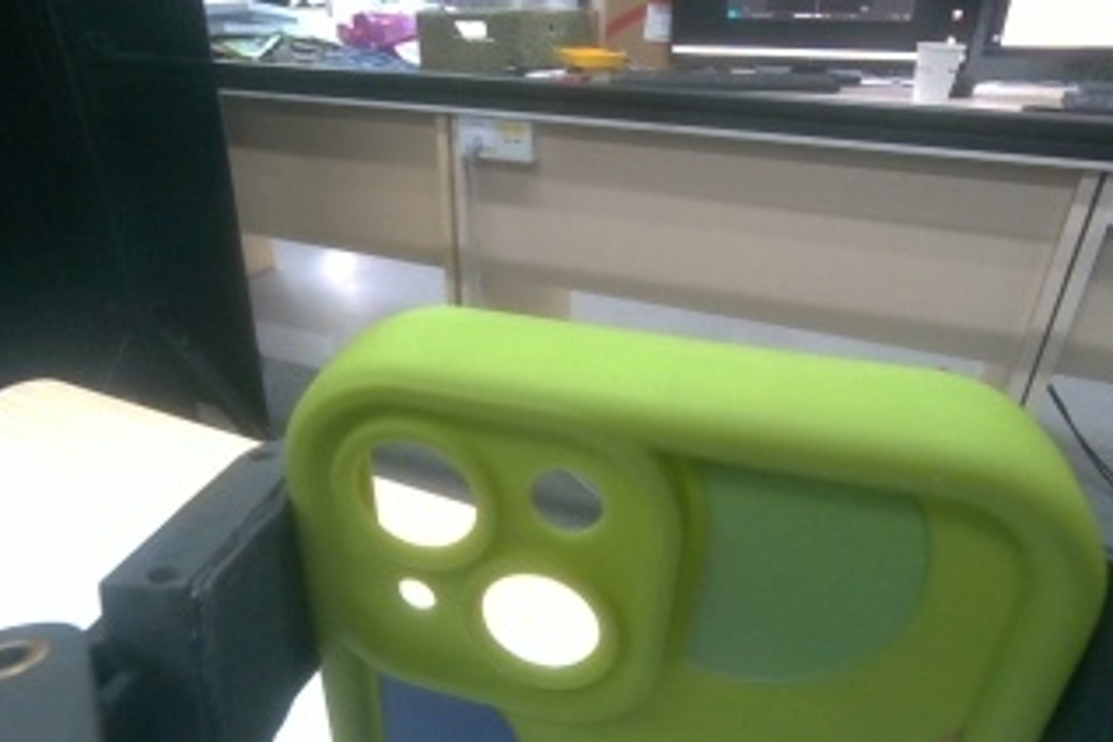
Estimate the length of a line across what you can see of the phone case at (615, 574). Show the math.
Actual size ≈ 7.7 cm
Edges: (309, 574), (1100, 574)
Size in the image = 1100 − 309 = 791 px
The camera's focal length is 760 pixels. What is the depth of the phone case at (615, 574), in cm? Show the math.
Depth = focal length × actual size ÷ size in the image = 760 × 7.7 ÷ 791 = 7.4 cm
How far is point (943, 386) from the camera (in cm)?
7.2
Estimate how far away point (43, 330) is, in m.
1.396
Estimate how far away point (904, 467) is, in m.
0.064
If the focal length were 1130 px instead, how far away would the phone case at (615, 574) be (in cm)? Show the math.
Depth = focal length × actual size ÷ size in the image = 1130 × 7.7 ÷ 791 = 11.0 cm
